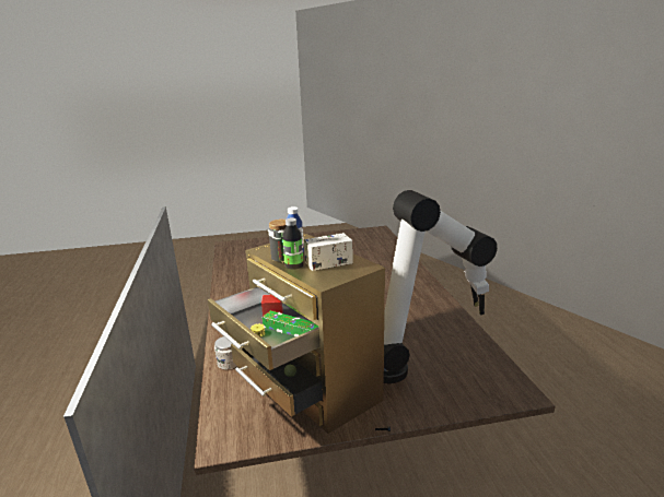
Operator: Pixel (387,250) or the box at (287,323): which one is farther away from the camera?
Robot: Pixel (387,250) is deeper.
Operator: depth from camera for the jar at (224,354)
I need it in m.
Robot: The depth is 1.71 m.
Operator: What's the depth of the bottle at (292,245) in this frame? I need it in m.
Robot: Close to 1.36 m.
